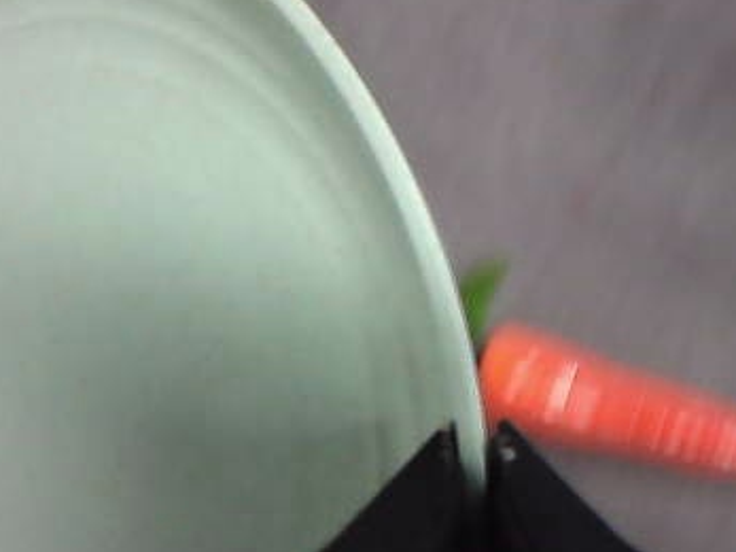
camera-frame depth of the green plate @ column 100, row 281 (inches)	6.4
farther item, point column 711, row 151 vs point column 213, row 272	point column 711, row 151
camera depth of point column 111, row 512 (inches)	6.6
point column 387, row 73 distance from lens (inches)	22.8
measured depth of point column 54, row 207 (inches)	6.4
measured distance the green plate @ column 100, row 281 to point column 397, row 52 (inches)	17.7
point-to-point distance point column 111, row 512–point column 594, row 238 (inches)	14.4
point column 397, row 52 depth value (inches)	23.1
